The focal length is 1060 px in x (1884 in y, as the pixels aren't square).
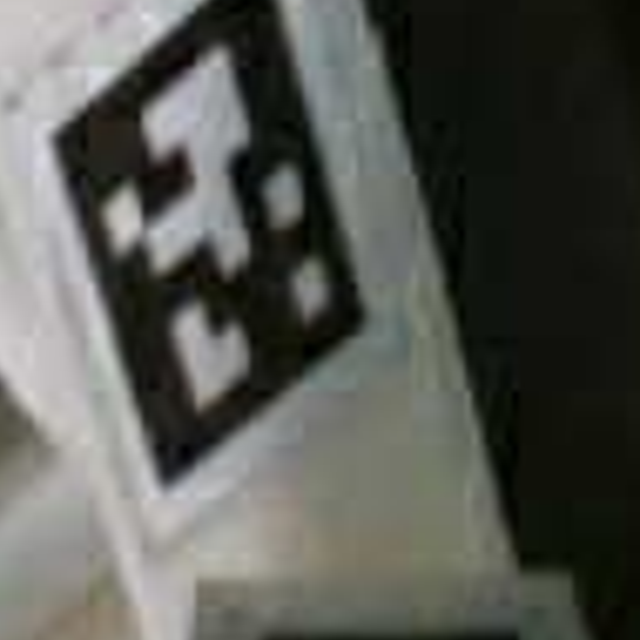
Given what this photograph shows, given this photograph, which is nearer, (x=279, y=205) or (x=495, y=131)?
(x=279, y=205)

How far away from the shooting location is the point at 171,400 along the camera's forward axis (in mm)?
93

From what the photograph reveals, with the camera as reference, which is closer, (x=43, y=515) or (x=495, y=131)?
(x=43, y=515)

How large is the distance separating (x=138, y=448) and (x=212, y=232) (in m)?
0.01

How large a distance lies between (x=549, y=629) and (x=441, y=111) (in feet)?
0.38

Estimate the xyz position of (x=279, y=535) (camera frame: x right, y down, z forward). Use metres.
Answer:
(-0.004, 0.011, 0.095)

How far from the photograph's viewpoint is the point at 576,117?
0.19m

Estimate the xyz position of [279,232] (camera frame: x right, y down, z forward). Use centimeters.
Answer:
(-0.3, -0.4, 9.0)

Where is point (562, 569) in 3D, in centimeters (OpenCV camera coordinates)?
(4.7, 2.7, 20.5)

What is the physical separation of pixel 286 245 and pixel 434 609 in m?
0.02

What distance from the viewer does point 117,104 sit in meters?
0.09

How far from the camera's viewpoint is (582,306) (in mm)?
195

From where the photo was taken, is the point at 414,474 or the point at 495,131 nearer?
the point at 414,474

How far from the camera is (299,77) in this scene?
0.287ft

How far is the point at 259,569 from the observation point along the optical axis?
0.315ft

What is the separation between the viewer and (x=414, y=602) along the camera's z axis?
7.9 centimetres

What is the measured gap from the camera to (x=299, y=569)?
96 mm

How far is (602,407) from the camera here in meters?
0.20

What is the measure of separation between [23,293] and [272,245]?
0.086ft
